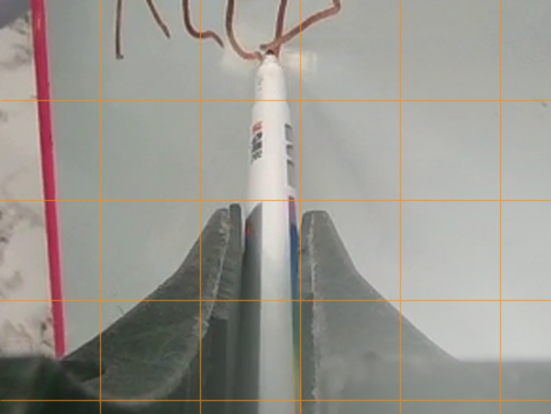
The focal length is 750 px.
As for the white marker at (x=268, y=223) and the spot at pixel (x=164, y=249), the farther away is the spot at pixel (x=164, y=249).
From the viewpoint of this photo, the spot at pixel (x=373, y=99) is 21 centimetres away.
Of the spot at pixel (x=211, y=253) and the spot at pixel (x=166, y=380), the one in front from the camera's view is the spot at pixel (x=166, y=380).
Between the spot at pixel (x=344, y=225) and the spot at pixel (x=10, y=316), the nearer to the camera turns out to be the spot at pixel (x=344, y=225).
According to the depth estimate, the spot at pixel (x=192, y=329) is 9 centimetres from the camera.
